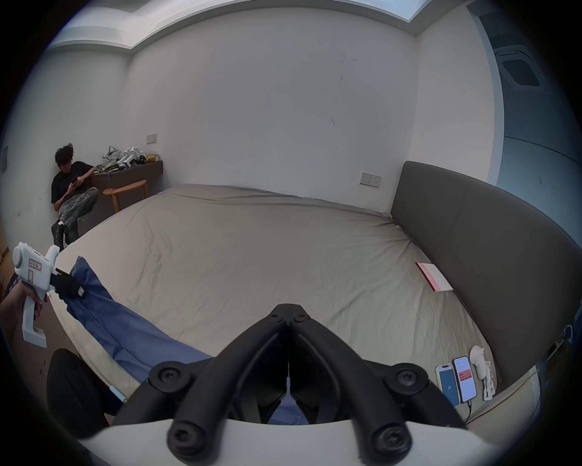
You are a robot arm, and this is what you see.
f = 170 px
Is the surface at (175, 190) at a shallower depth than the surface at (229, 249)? no
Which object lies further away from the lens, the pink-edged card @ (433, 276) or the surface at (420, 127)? surface at (420, 127)
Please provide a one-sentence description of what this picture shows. A wide-angle view shows a bed with a wrinkled beige sheet and a grey headboard, with black gripper fingers in the foreground, a second white gripper device with dark blue fabric at the left, and a person in dark clothing sitting in the far left corner.
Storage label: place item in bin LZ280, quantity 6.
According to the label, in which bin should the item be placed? Bin LZ280
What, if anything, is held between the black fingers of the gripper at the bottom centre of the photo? Nothing appears to be held between the black fingers at the bottom centre.
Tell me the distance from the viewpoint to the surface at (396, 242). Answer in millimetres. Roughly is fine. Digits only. 910
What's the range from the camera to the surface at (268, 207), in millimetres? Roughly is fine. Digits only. 1108
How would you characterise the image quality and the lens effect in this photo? The scene is adequately lit, with strong fisheye distortion and dark, vignetted corners.
